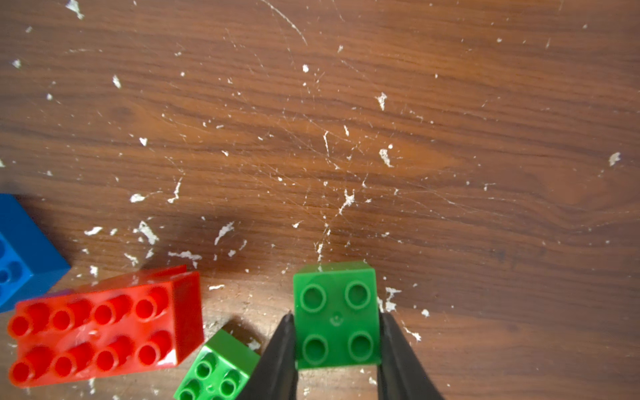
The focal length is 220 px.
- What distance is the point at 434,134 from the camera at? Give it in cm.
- Around 15.6 centimetres.
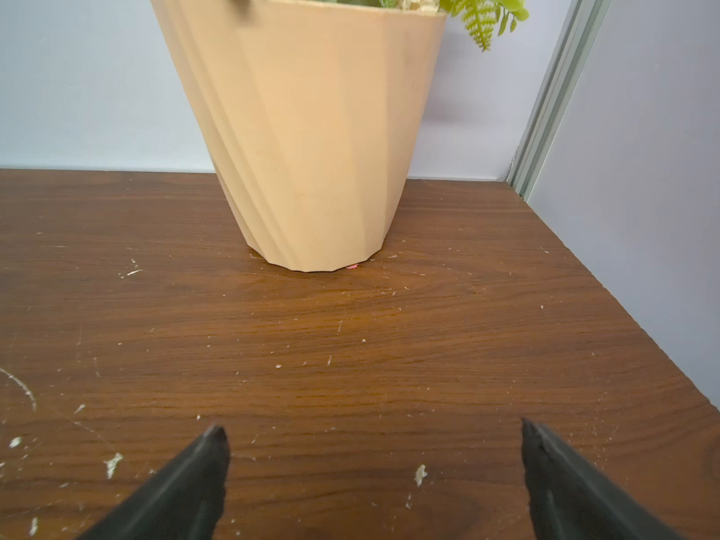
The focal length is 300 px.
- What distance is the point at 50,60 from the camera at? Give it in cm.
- Around 36.2 centimetres.
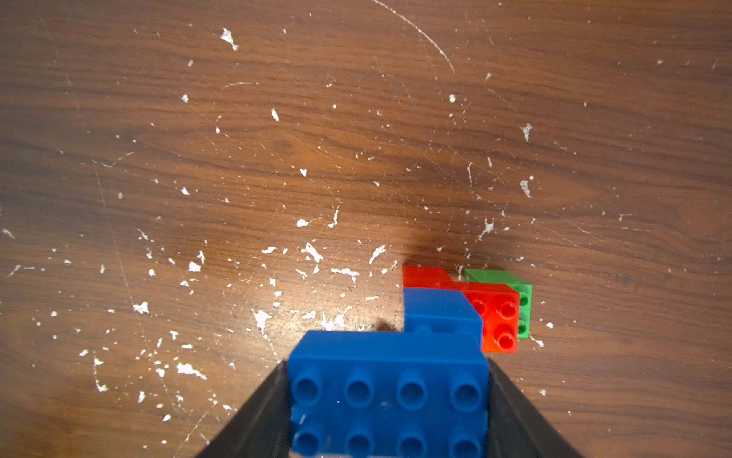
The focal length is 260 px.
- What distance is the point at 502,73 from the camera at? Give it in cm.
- Around 18.1 centimetres.
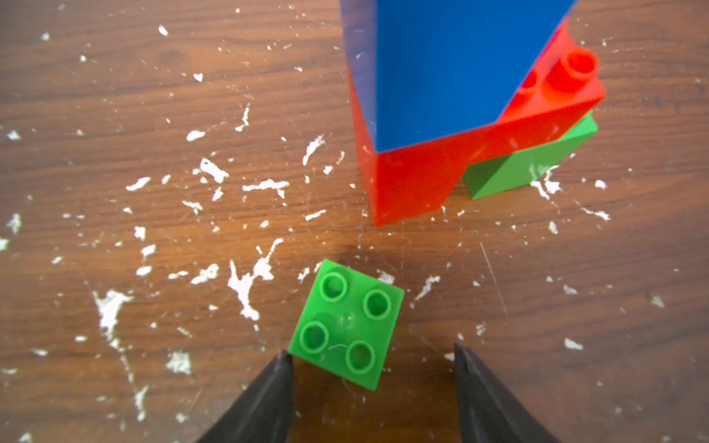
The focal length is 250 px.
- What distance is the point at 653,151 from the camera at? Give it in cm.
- Around 11.9 centimetres.
